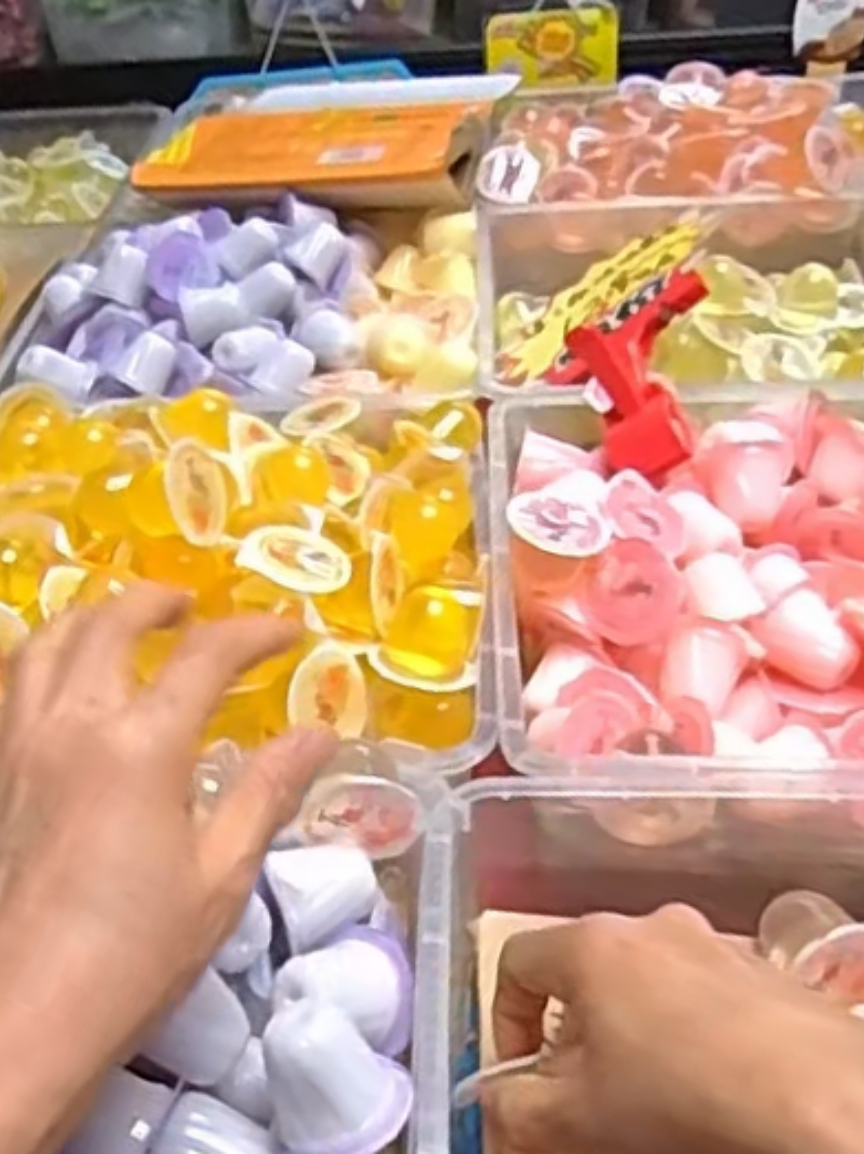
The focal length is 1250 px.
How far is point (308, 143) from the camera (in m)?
0.951
